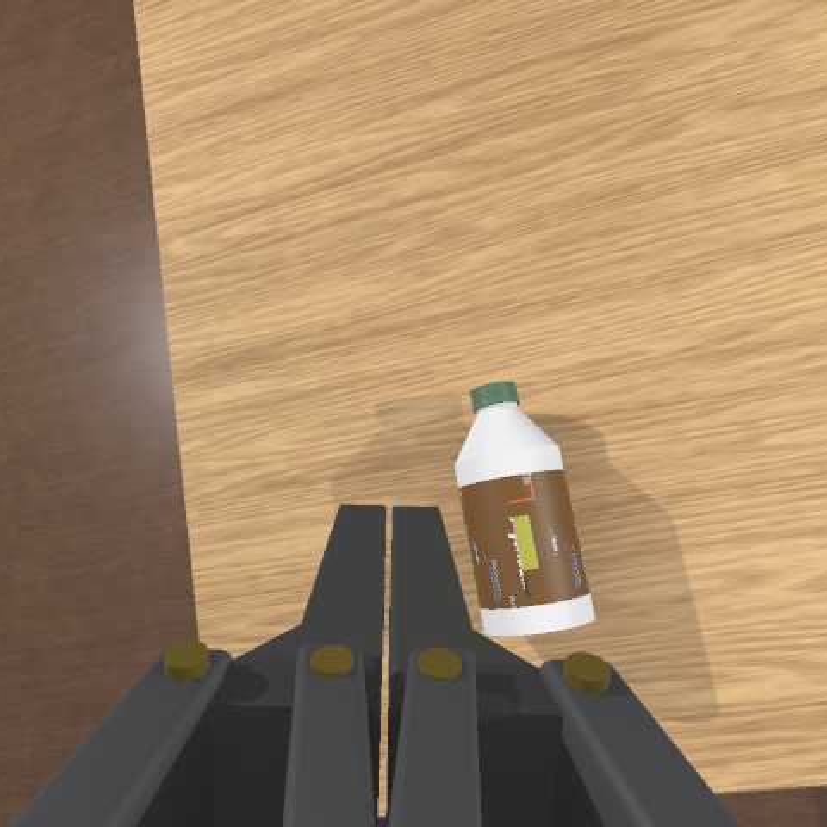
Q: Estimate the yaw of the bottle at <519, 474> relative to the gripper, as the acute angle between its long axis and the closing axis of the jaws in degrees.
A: Around 79 deg.
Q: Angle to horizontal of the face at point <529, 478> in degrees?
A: Around 23 deg.
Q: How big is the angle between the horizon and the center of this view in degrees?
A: Around 75 deg.
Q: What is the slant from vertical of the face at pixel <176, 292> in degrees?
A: Around 90 deg.
